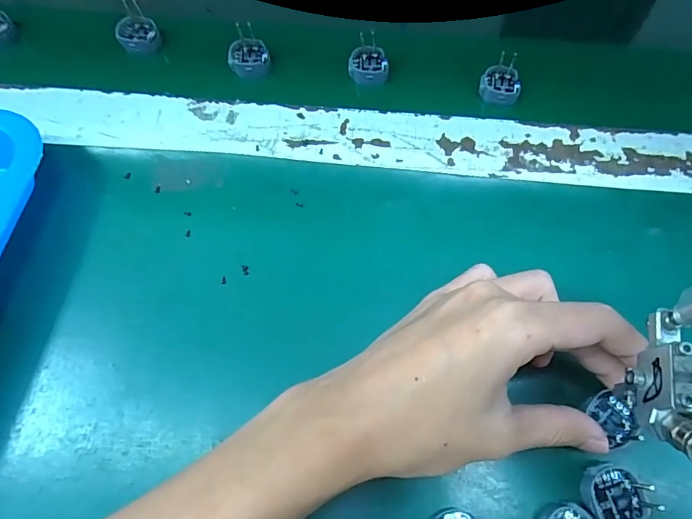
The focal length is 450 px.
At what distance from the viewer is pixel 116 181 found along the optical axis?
0.294m

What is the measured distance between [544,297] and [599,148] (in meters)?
0.133

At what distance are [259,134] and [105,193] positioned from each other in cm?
10.1

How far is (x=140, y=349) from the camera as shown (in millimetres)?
251

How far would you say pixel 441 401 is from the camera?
0.173 m

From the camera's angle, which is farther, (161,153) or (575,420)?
(161,153)

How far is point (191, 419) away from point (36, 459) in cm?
7.3

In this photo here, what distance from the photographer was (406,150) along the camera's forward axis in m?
0.289

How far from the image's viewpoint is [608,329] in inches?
6.95

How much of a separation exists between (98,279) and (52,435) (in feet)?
0.272

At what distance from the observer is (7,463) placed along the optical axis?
0.236 m

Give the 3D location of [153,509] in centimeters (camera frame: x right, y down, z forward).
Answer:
(-7.4, 9.8, 18.4)

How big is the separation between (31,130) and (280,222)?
152mm

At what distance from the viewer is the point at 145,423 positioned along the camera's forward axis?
0.772ft

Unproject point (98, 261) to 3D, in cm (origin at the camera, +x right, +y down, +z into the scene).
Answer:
(-14.2, 0.1, 27.5)

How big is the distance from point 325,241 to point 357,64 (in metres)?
0.146

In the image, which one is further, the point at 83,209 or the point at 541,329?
the point at 83,209

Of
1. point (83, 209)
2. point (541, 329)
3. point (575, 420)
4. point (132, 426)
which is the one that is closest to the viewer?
point (541, 329)

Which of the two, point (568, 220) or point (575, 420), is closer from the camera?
point (575, 420)

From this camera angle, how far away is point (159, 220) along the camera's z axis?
280 mm

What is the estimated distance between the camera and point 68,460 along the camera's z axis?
0.232 m

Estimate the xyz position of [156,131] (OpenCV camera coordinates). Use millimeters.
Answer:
(-124, -85, 310)

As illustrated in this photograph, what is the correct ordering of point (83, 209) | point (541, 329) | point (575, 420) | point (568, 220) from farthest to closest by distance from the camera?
point (83, 209), point (568, 220), point (575, 420), point (541, 329)
